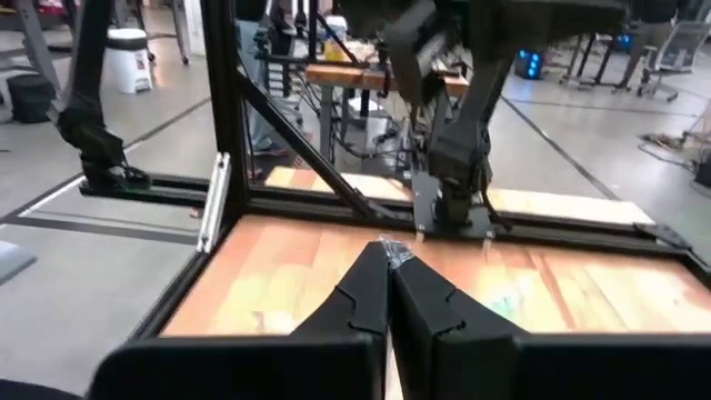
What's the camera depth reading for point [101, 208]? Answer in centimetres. 204
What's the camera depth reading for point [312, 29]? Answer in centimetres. 174
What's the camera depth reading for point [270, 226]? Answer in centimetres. 58
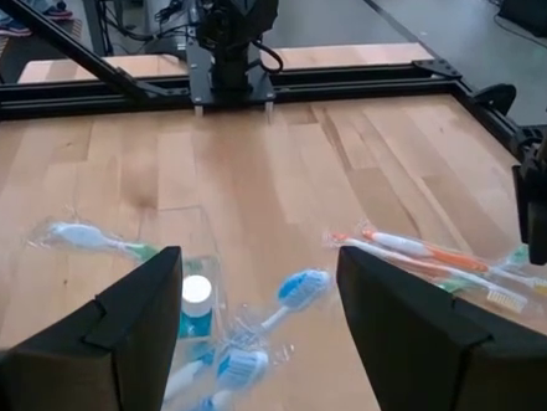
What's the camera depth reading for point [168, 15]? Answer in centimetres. 247
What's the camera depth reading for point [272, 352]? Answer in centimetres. 35
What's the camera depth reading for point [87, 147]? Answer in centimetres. 51
